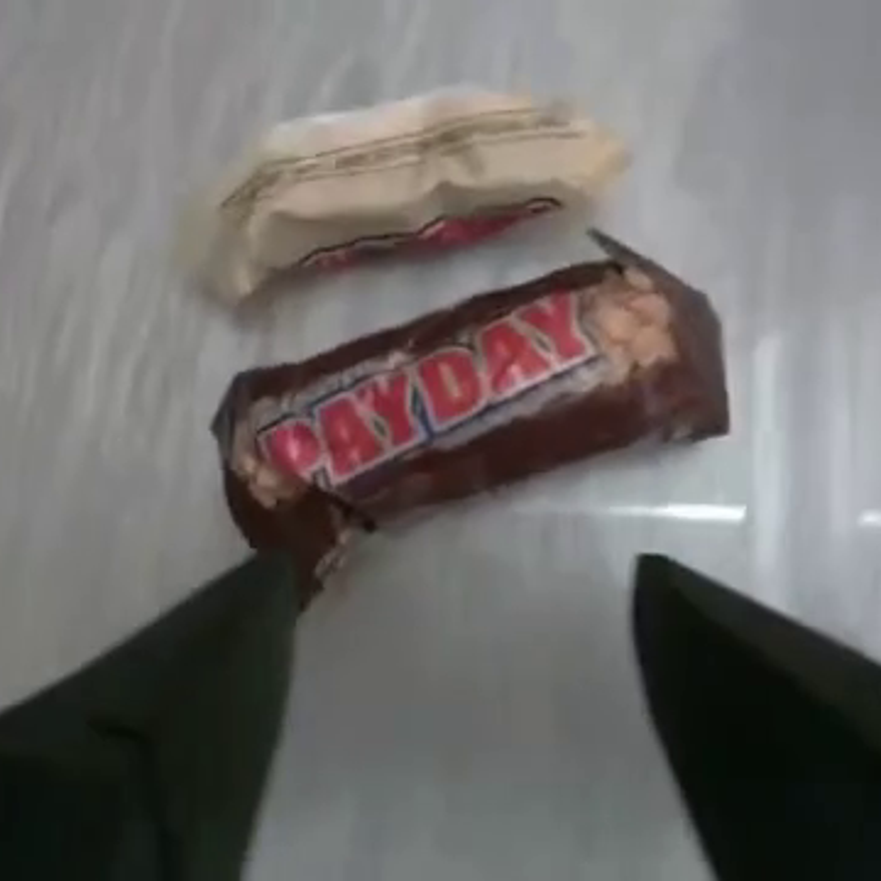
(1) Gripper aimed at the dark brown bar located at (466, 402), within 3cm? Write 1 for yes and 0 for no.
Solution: 1
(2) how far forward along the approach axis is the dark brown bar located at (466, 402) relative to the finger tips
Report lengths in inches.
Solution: 0.9
